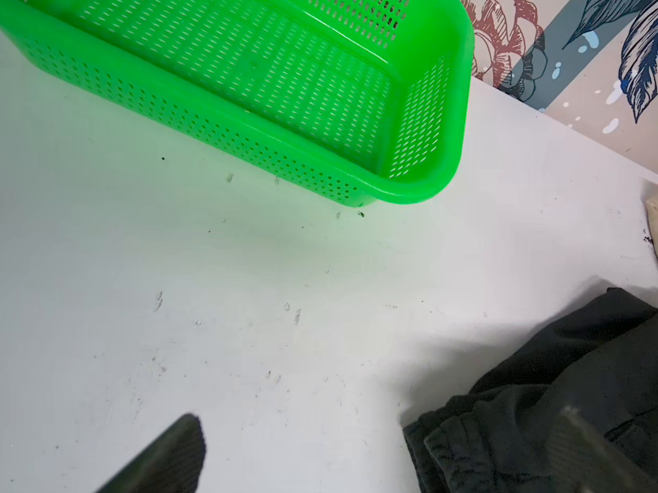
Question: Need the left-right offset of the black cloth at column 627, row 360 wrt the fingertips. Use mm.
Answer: 247 millimeters right.

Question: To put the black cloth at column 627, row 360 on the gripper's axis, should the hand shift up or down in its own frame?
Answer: Down.

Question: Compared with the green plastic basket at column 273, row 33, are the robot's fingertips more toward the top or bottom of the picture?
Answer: Bottom.

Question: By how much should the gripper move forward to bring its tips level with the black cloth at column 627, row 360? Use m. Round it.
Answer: 0.19 meters.

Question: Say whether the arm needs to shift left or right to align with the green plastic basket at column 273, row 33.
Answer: Left.

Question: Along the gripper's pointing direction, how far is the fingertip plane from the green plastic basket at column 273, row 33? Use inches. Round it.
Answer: 14 inches.

